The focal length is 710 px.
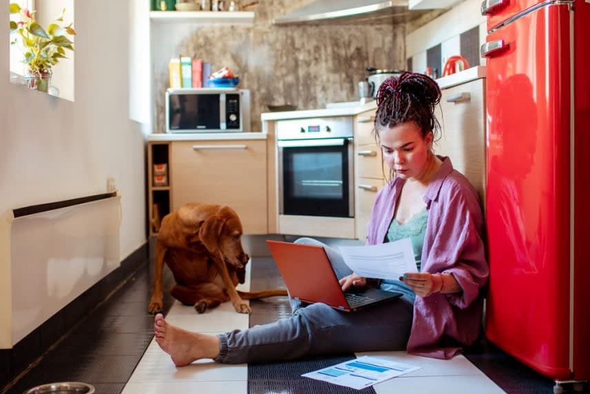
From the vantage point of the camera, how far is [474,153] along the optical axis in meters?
2.34

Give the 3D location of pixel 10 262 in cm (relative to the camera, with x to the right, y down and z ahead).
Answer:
(-77, 18, 192)

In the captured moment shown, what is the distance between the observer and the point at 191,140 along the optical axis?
16.4 feet

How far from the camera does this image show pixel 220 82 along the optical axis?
522 cm

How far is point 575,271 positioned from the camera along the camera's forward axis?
1844 millimetres

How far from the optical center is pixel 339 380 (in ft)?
6.59

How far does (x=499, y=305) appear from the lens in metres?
2.17

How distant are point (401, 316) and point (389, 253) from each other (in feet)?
1.07

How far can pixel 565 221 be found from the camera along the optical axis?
1.83 metres

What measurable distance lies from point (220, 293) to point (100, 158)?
0.90 metres

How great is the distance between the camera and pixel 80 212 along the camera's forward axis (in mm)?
2762

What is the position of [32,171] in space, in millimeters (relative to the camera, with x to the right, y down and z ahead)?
(-865, -84, 2350)

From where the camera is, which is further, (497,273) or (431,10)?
(431,10)

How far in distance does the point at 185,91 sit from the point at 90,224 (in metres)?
2.34

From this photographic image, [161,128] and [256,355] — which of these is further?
[161,128]

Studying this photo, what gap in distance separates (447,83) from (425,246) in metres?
0.63

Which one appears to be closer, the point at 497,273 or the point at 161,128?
the point at 497,273

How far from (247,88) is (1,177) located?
3.67 metres

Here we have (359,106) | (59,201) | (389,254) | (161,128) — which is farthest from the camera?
(161,128)

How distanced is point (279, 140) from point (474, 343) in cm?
286

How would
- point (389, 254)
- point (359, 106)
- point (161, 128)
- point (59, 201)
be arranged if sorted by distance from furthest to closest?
point (161, 128) → point (359, 106) → point (59, 201) → point (389, 254)

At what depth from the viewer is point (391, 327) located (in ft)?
7.43

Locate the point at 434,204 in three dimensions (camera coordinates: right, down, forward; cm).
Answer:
(44, 2, 224)
